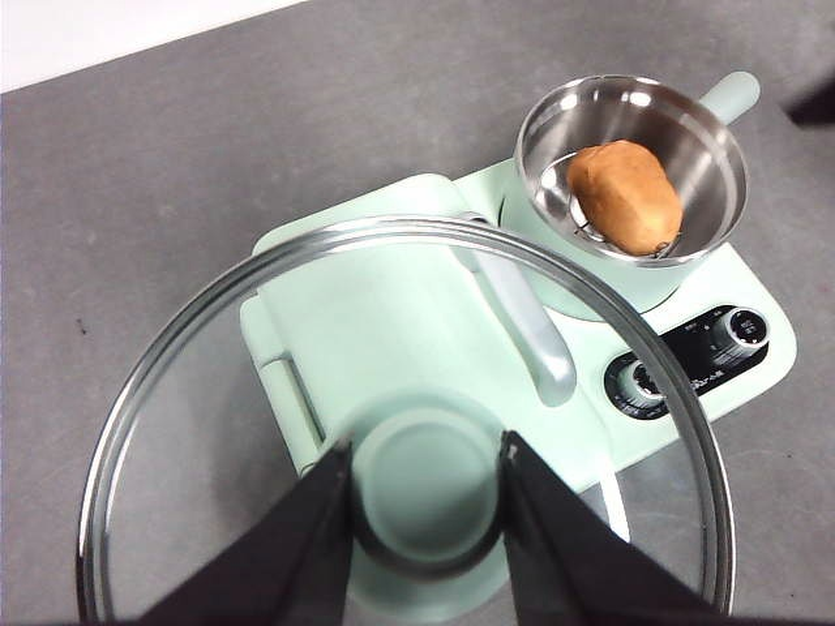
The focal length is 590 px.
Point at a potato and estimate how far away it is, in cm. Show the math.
Position in the image: (621, 188)
Edge pixels: (597, 146), (658, 250)
Apparent size = √((658 − 597)² + (250 − 146)²) = 121 px
True size ≈ 8.4 cm
Depth = focal length × true size / apparent size = 590 × 8.4 / 121 = 41.0 cm
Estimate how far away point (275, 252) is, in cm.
16.7
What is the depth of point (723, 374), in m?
0.429
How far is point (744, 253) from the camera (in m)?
0.546
